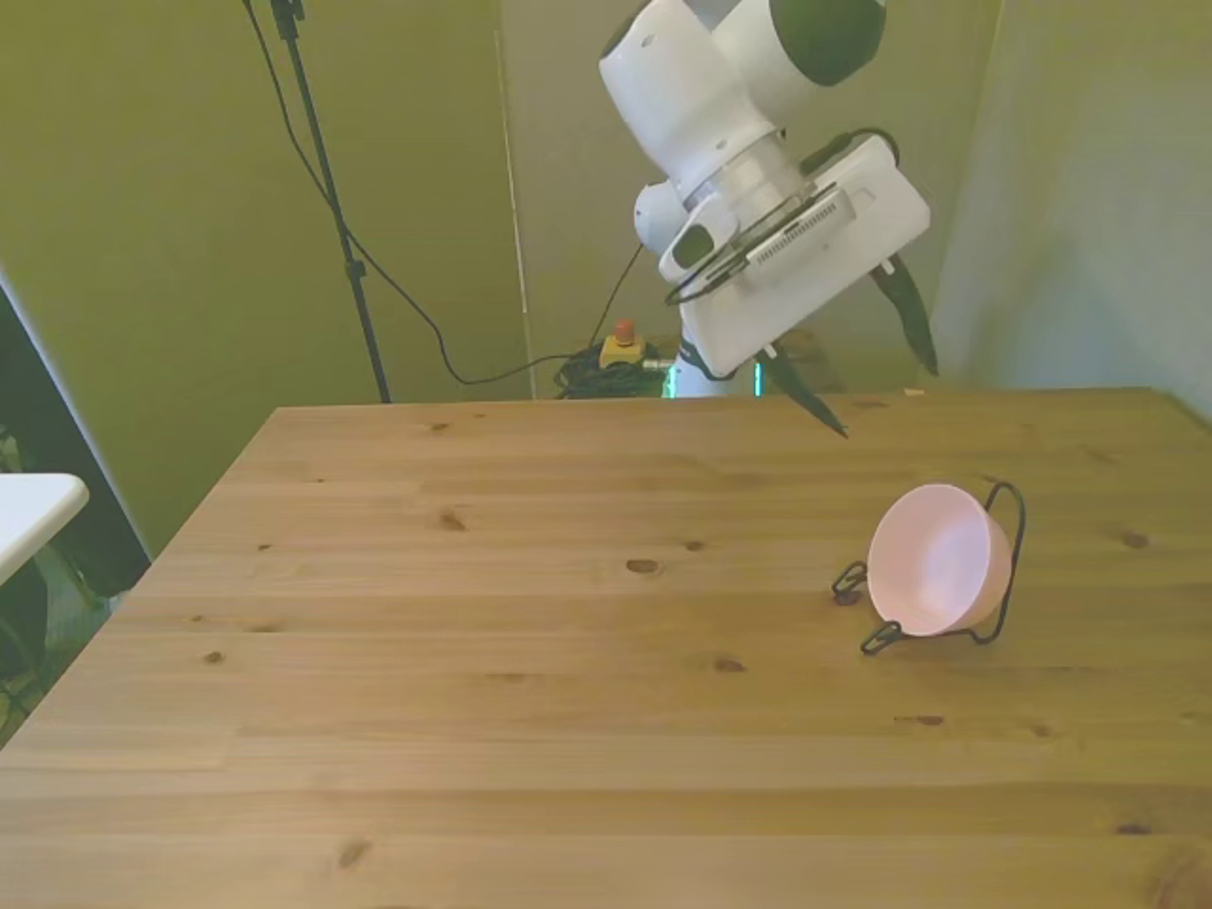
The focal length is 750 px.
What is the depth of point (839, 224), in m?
0.56
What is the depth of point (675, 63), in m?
0.52
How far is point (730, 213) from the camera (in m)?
0.55
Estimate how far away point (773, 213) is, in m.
0.55
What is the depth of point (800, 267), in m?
0.57
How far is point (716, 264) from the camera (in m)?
0.56
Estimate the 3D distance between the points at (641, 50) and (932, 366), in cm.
31.9
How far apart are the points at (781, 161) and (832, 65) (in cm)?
8.6
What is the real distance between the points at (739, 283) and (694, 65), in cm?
15.5
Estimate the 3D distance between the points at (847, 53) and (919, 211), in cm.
12.4
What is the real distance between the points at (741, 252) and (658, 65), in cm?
14.4
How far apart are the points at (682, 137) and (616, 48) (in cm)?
8.0
